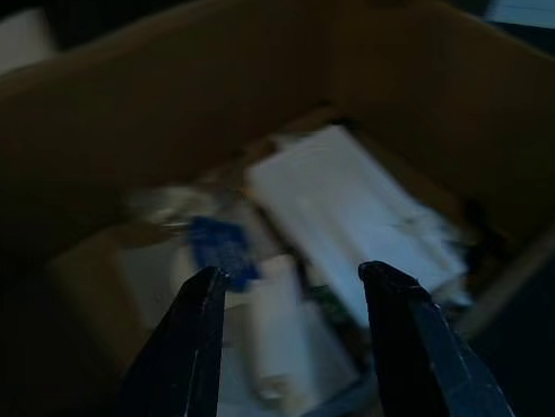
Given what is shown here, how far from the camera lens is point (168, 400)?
67 millimetres

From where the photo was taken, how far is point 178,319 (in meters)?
0.083

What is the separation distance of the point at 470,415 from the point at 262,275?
30.1 centimetres

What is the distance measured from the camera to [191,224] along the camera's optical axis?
37.4cm

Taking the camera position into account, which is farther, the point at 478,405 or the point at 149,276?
the point at 149,276

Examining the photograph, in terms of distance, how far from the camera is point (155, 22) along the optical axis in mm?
342

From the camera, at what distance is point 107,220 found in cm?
42.4

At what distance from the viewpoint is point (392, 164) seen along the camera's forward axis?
0.506m

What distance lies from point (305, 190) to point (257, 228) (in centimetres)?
5.4

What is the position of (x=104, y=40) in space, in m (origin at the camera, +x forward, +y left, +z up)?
(0.327, 0.122, 0.119)

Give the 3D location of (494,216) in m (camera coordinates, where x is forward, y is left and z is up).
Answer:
(0.460, -0.212, -0.008)

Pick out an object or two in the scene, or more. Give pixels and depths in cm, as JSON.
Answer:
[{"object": "trash", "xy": [352, 215], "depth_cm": 39.5}]

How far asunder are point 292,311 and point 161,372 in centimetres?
28.0

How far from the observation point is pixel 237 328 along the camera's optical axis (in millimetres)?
361

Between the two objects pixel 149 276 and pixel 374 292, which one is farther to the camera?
pixel 149 276

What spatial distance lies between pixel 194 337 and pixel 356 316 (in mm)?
278

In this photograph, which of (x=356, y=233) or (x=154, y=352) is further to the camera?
(x=356, y=233)

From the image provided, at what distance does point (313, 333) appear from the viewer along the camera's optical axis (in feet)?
1.123
